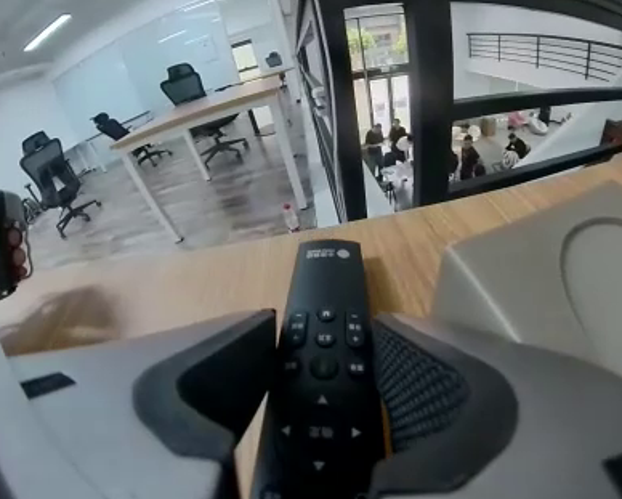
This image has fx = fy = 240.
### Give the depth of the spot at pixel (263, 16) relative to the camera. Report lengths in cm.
296.3

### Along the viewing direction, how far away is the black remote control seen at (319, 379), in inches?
3.8

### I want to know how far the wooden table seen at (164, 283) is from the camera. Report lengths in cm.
19.9

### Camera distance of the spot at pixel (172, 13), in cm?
270.9

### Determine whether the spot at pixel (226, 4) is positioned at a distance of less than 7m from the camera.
Yes

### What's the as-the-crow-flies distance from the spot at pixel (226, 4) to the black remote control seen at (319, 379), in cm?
516.6

